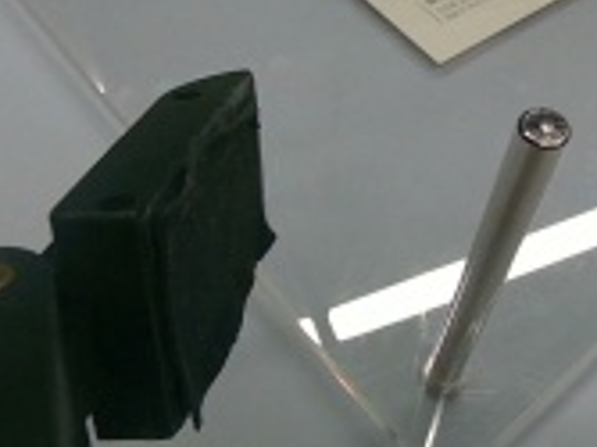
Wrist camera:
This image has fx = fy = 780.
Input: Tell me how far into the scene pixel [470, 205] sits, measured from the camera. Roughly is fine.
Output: That's 16 centimeters.
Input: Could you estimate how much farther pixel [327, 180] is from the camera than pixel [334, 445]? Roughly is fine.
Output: Around 3 centimeters deeper.
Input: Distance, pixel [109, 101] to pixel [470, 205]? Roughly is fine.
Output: I'd say 8 centimeters.
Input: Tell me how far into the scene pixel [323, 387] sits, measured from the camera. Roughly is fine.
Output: It's 14 centimeters away.
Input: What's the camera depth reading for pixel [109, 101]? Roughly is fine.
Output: Roughly 17 centimeters from the viewpoint.
